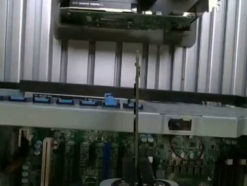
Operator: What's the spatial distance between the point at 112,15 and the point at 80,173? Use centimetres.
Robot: About 21.8 cm
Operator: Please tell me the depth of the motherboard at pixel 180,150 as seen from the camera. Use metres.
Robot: About 0.372 m
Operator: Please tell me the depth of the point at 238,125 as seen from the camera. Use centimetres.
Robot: About 22.1 cm
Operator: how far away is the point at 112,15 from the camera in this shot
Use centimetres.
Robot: About 29.7 cm
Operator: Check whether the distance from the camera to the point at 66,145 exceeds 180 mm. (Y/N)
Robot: Y
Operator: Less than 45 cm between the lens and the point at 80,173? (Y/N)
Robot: Y
